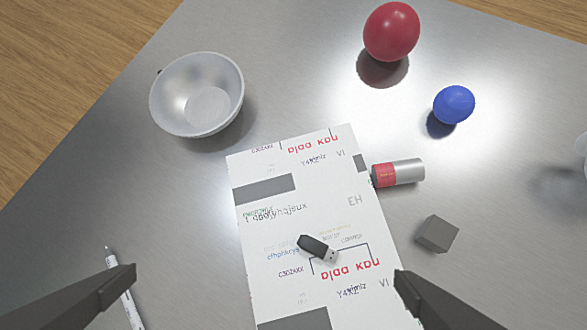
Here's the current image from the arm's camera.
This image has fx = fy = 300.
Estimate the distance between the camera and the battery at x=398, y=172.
about 31.2 cm
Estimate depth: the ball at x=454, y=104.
about 31.6 cm
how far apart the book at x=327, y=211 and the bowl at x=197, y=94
about 23.3 cm
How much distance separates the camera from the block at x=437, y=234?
about 28.6 cm
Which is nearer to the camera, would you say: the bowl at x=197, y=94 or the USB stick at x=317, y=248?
the USB stick
